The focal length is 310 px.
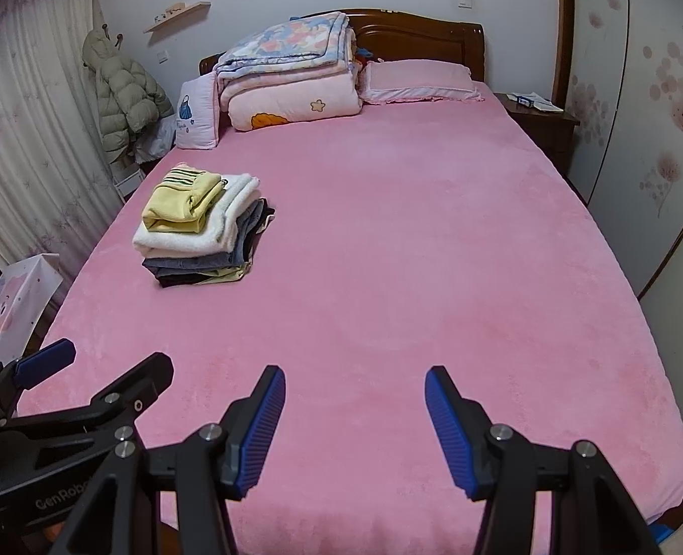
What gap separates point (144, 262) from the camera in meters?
0.598

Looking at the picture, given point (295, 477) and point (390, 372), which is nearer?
point (295, 477)

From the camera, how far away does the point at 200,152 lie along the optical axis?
1.207 m

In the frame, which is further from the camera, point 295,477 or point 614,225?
point 614,225

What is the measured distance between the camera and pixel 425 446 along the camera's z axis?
0.367m

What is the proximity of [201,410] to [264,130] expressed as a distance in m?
1.153

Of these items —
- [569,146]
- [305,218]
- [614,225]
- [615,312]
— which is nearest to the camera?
[615,312]

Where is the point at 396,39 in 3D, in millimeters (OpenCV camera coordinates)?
(281, -1311, 1302)

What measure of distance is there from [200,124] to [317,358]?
3.999ft

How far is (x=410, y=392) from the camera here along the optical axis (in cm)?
42.6

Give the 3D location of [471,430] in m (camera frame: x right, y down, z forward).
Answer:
(0.039, 0.046, 0.079)

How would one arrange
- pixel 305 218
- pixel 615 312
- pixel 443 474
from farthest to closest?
pixel 305 218, pixel 615 312, pixel 443 474

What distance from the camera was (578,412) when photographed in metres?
0.336

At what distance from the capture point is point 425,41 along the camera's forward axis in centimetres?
128.9

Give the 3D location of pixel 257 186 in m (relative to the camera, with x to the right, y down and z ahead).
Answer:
(-0.202, -0.218, 0.697)

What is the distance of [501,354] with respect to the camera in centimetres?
43.2

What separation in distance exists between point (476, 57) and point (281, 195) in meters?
1.458

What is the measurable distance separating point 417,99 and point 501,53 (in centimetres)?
76.3

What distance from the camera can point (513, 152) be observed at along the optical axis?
2.836 feet

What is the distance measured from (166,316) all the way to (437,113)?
122.4cm

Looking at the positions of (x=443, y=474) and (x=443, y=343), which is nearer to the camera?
(x=443, y=474)

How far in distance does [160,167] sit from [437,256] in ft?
4.280

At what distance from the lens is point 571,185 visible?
1.461 metres
